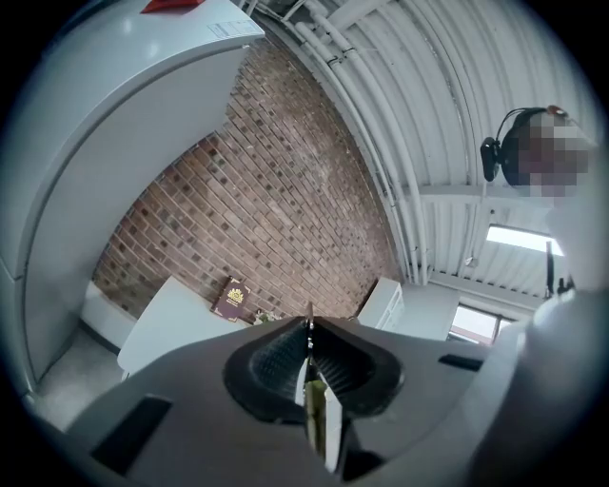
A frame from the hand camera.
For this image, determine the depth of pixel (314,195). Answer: 103.6 cm
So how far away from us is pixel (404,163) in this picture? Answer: 102.6 cm
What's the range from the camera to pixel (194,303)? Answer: 59.1 cm
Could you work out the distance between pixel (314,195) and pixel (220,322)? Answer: 101.5 cm
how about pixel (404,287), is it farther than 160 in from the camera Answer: no
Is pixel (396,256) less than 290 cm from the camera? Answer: yes
